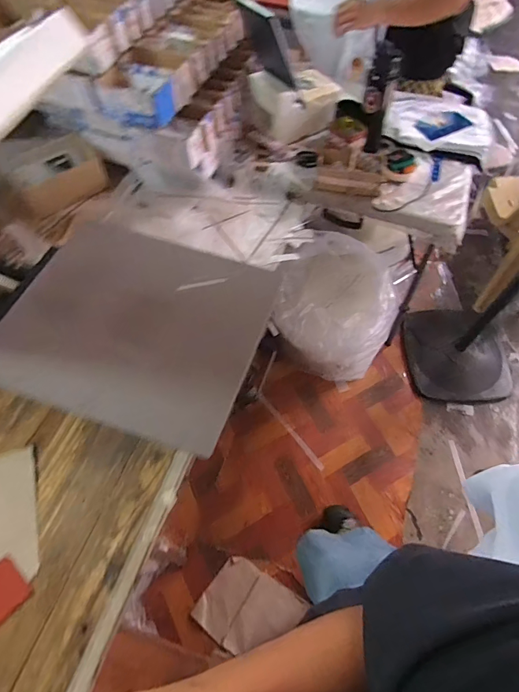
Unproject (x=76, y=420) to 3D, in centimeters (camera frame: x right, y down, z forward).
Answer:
(-35.0, 14.4, 79.5)

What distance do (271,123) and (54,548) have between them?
112.3 cm

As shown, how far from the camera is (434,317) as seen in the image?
5.165 ft

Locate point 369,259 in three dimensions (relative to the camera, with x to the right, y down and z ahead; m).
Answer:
(0.420, -0.324, 1.412)

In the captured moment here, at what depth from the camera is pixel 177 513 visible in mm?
1314

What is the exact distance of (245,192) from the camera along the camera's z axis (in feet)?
3.433

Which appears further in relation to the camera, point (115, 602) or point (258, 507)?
point (258, 507)

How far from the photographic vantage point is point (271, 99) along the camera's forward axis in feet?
3.381

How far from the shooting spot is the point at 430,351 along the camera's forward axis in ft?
5.098

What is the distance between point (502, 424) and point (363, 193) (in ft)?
3.569

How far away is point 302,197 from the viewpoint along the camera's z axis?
1044 mm

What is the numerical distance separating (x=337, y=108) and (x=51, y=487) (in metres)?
1.171

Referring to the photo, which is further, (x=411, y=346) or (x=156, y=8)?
(x=411, y=346)

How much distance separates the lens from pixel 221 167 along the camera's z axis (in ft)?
3.582

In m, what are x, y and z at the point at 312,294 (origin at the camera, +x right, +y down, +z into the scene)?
(0.207, -0.195, 1.440)

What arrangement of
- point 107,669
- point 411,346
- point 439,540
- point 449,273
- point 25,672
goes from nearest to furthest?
1. point 25,672
2. point 107,669
3. point 439,540
4. point 411,346
5. point 449,273

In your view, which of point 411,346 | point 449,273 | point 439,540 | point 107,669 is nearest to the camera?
point 107,669

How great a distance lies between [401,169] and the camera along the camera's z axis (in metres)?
1.046

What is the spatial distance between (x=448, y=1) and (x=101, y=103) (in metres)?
1.125

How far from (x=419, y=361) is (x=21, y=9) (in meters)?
1.572

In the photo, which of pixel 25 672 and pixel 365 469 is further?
pixel 365 469

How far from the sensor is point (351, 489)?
4.480 ft

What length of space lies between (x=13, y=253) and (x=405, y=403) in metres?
1.363
